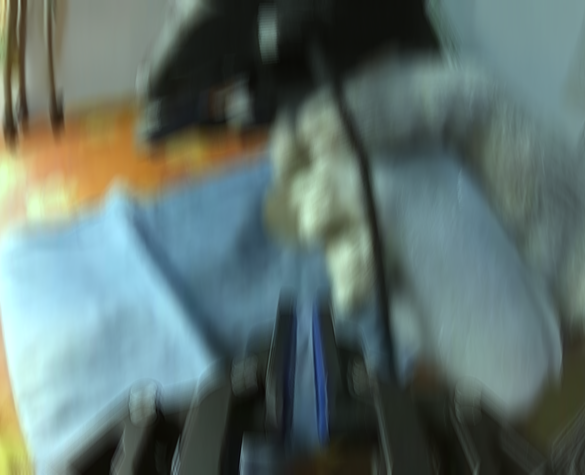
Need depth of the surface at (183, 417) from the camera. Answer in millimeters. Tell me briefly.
68 millimeters from the camera.

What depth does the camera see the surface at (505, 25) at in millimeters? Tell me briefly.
It's 850 millimeters away.

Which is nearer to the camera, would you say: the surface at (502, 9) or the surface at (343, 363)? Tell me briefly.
I'd say the surface at (343, 363).

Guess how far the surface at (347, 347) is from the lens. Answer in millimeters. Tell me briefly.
Roughly 94 millimeters.

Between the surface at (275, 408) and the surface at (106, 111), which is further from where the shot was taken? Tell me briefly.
The surface at (106, 111) lies farther out.

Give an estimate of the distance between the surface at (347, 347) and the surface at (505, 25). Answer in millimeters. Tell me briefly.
Somewhere around 1371 millimeters.

